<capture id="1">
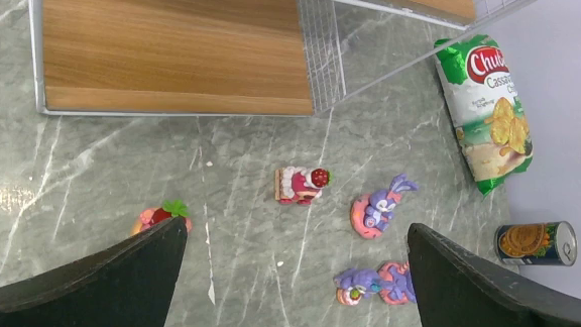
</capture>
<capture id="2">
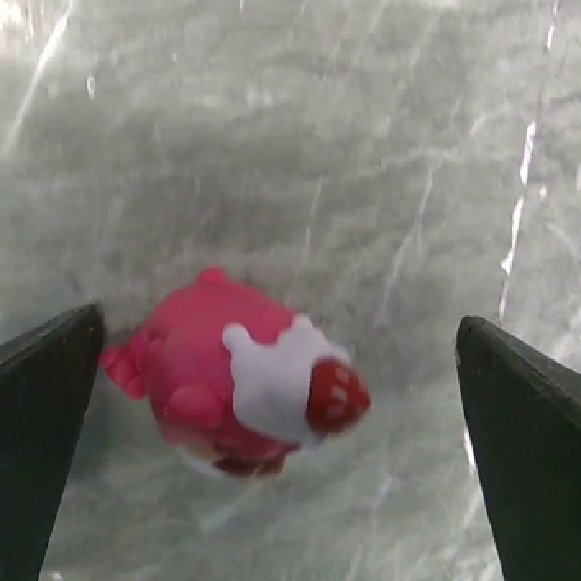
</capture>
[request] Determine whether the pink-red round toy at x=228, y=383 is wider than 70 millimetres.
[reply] No.
